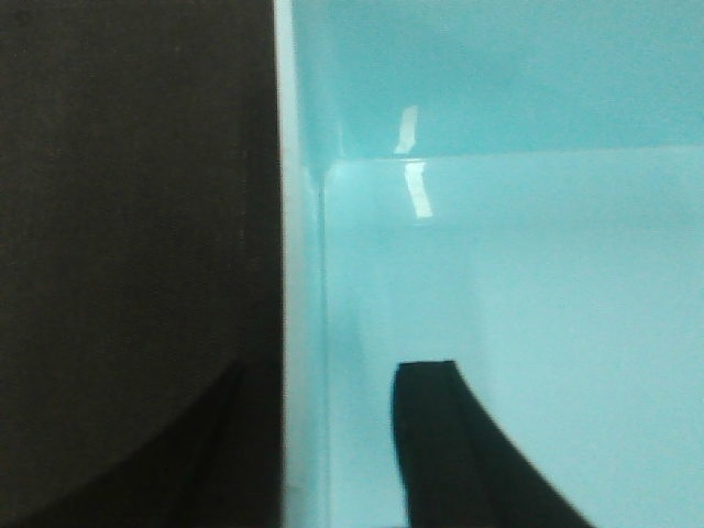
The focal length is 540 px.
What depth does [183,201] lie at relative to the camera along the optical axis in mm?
224

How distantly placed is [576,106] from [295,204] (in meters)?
0.140

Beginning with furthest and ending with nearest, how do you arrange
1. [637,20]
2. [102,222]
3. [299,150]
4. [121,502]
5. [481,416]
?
[102,222] → [637,20] → [299,150] → [481,416] → [121,502]

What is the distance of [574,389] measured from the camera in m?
0.186

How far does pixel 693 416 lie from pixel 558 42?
5.31 inches

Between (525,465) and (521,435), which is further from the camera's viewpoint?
(521,435)

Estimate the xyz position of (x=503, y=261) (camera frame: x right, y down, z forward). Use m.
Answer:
(0.061, 0.007, 0.200)

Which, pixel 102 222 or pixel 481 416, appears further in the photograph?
pixel 102 222

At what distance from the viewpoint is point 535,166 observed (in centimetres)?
21.9

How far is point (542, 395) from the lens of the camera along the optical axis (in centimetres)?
18.6

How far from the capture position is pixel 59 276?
210 millimetres

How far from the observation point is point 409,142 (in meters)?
0.220

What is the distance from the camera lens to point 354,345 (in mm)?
208

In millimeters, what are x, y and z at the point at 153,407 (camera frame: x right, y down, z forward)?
(-67, 60, 196)

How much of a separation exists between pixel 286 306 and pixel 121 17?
0.531ft

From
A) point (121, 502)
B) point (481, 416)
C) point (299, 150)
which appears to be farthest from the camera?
point (299, 150)

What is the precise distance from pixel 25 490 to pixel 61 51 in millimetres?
184

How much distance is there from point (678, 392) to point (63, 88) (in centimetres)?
27.3

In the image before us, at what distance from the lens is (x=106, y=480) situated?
7.1 cm

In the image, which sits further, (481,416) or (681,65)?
(681,65)

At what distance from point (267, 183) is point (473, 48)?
0.097 metres

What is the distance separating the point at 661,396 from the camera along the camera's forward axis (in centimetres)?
18.5

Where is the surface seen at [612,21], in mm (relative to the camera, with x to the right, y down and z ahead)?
(90, -73, 177)
